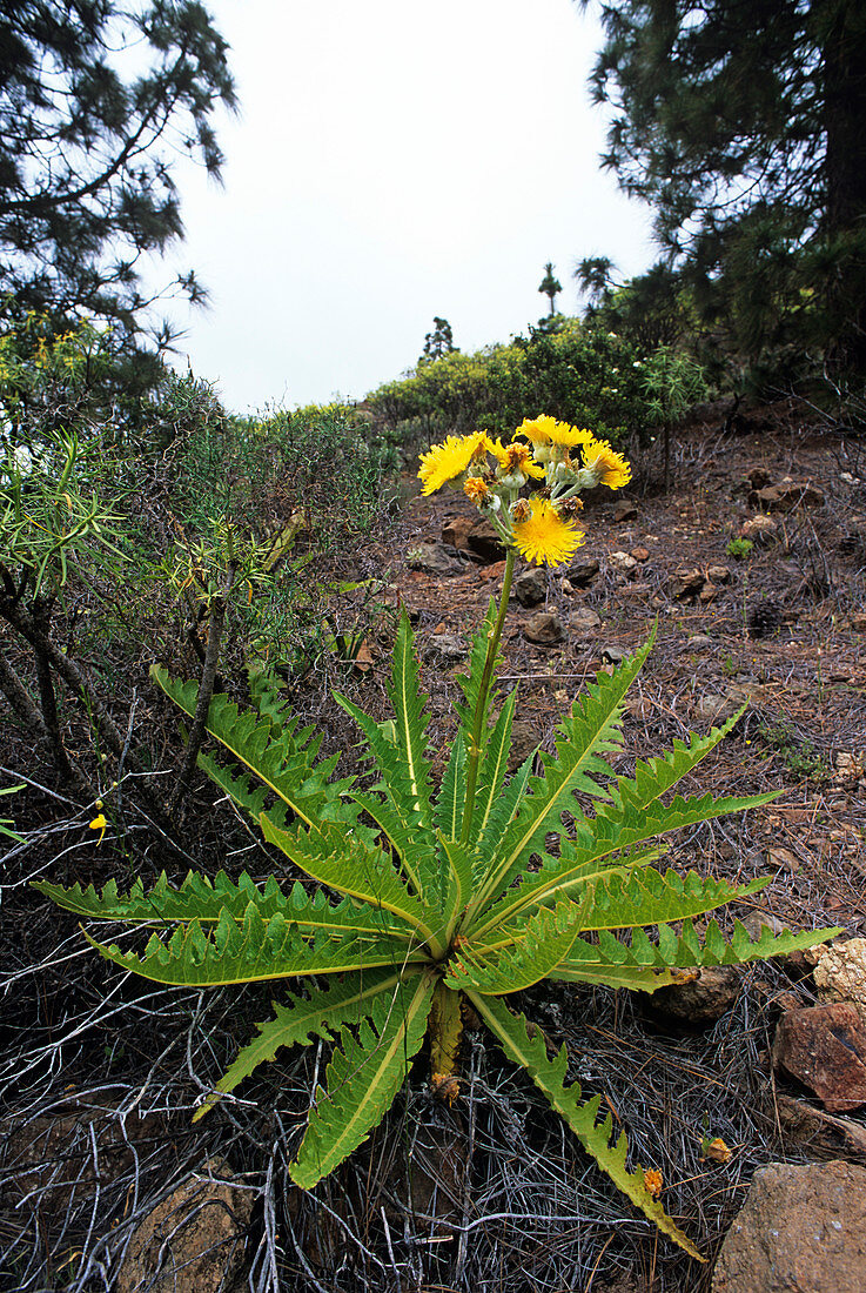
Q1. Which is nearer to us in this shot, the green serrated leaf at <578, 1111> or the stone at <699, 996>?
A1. green serrated leaf

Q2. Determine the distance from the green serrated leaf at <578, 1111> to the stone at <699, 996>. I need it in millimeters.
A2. 137

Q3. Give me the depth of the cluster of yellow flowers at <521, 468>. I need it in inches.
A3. 18.1

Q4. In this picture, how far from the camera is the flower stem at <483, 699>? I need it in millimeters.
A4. 455

